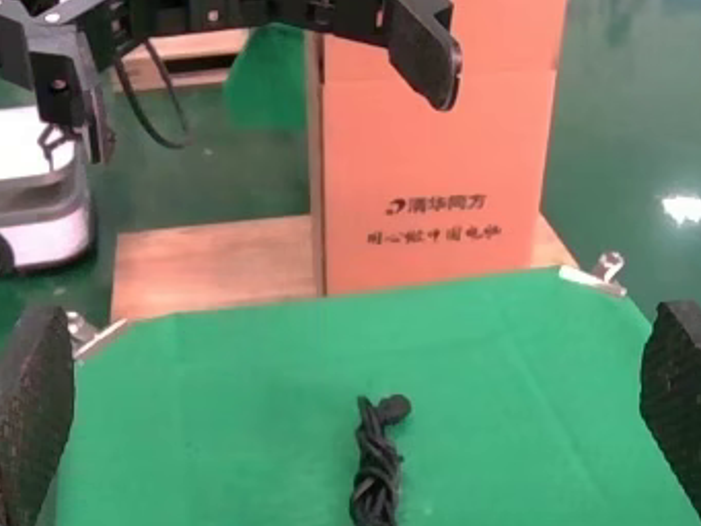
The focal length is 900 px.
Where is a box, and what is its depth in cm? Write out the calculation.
Position in the image: (424, 173)
Opposite edges: (311, 121), (549, 113)
Size in the image = √((549 − 311)² + (121 − 113)²) = 238 px
True size ≈ 41.0 cm
Distance = focal length × true size ÷ size in the image = 900 × 41.0 ÷ 238 = 155.0 cm
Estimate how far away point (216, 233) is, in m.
2.15
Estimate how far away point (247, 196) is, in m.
2.31
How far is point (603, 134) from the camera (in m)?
2.66
